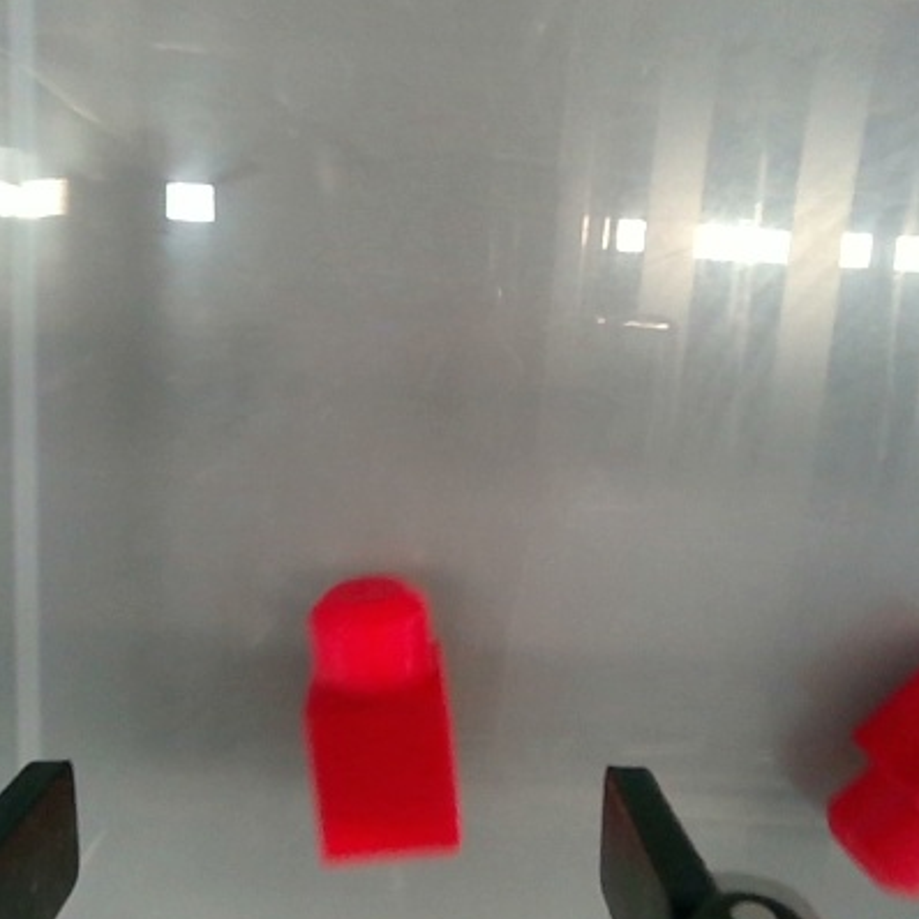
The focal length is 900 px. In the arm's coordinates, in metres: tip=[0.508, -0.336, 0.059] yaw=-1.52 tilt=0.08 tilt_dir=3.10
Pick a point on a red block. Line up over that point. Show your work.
Red block: at (384, 726)
Where the gripper would land: (345, 766)
Gap right in the picture ≈ 0.007 m
Gap up in the picture ≈ 0.008 m
Picture right, in the arm's axes = (cos(yaw), sin(yaw)) = (cos(-1.52), sin(-1.52)) = (0.051, -0.999)
Picture up, in the arm's axes = (-sin(yaw), cos(yaw)) = (0.999, 0.051)
Move = gap right × picture right + gap up × picture up = 0.007 × (0.051, -0.999) + 0.008 × (0.999, 0.051) = (0.008, -0.007) m
Target = tip + move = (0.508, -0.336) + (0.008, -0.007) = (0.516, -0.343) m
Distance to move = √(0.008² + (-0.007)²) = 0.011 m
Already lined up (within 0.02 m)? 0.011 < 0.02, so yes
